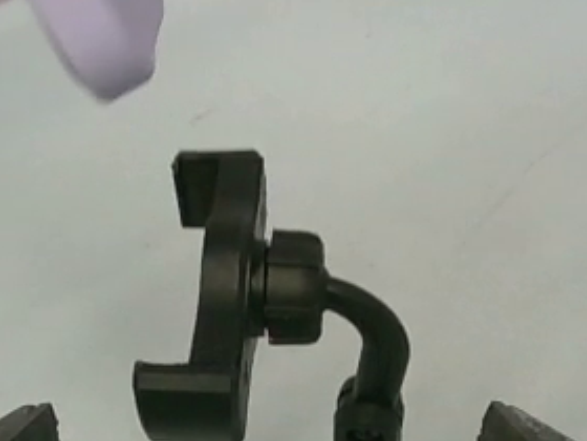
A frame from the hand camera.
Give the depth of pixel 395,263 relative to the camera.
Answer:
about 46.6cm
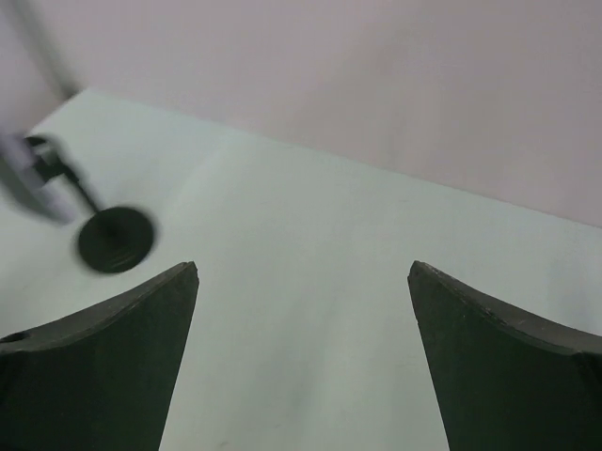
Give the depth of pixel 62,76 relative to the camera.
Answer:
about 73.8cm
